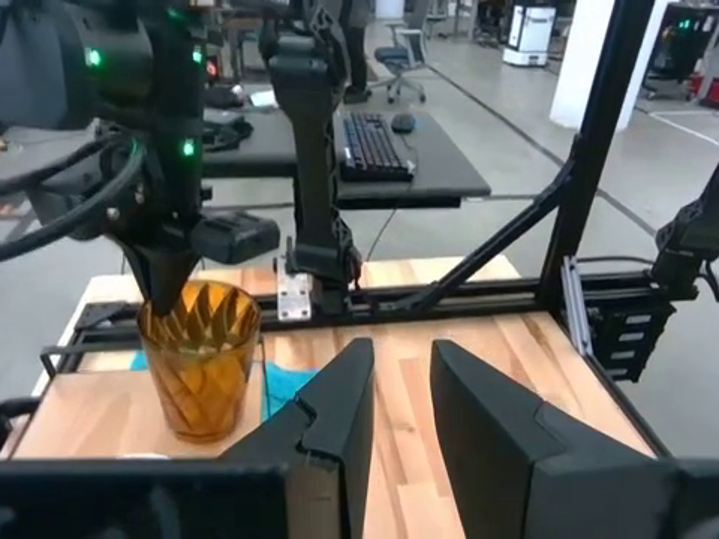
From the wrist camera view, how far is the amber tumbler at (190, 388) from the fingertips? That's about 29.9 cm.
